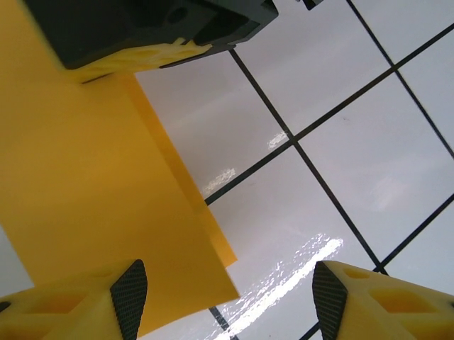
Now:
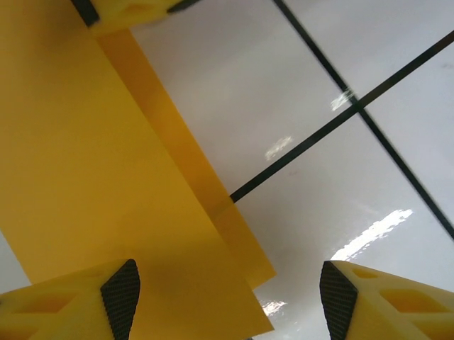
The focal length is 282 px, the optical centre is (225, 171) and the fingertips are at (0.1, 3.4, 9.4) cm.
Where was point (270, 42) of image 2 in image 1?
[236, 93]
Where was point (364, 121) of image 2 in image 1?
[298, 152]
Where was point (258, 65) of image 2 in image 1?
[227, 108]
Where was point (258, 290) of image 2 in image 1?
[229, 268]
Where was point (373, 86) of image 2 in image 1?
[303, 127]
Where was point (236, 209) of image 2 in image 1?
[209, 210]
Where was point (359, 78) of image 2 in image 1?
[294, 122]
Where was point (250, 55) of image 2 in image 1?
[222, 100]
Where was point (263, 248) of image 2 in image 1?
[229, 239]
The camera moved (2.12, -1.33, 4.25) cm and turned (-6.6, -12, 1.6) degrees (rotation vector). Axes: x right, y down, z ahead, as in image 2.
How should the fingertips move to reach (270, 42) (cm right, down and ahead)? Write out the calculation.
Same point in image 1: (236, 93)
Lens distortion: small
Without the rotation = (236, 93) rotated by (6.6, 12, -1.6) degrees = (295, 52)
Parallax in x = 295 − 270 = 25 px
Pixels from centre = 295 − 225 = 70 px
Depth = (focal length × move right − pixels from centre × move ahead) ÷ parallax = (282 × 2.12 − 70 × 4.25) ÷ 25 = (597.84 − 297.5) ÷ 25 = 300.34 ÷ 25 = 12.0 cm
Right of the camera = (x − centre x) × depth ÷ focal length = (270 − 225) × 12.0 ÷ 282 = 1.9 cm
Down from the camera = (y − centre y) × depth ÷ focal length = (42 − 171) × 12.0 ÷ 282 = -5.5 cm
From the fingertips = (right, down, depth) − fingertips = (1.9, -5.5, 12.0) − (0.1, 3.4, 9.4) = (1.8, -8.9, 2.6) cm
Between the fingers? no
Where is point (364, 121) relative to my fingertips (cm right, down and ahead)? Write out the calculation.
Same point in image 1: (298, 152)
Lens distortion: small
Without the rotation = (298, 152) rotated by (6.6, 12, -1.6) degrees = (366, 113)
Parallax in y = 113 − 121 = -8 px, too small to triangulate
Depth by eye ≈ 12.2 cm
Right of the camera = (x − centre x) × depth ÷ focal length = (364 − 225) × 12.2 ÷ 282 = 6.0 cm
Down from the camera = (y − centre y) × depth ÷ focal length = (121 − 171) × 12.2 ÷ 282 = -2.2 cm
From the fingertips = (right, down, depth) − fingertips = (6.0, -2.2, 12.2) − (0.1, 3.4, 9.4) = (5.9, -5.6, 2.8) cm
Between the fingers? no
